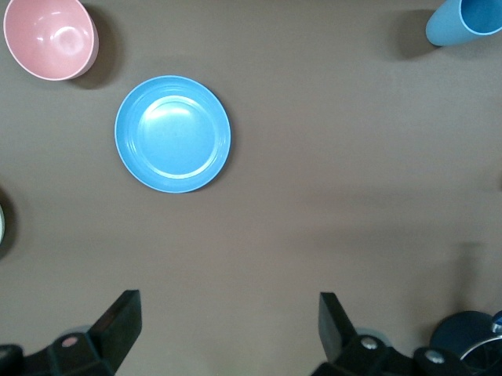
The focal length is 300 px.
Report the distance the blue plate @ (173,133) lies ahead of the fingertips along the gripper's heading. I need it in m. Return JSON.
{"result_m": 0.387}
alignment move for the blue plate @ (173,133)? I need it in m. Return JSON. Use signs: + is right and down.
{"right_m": -0.125, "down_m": -0.114}
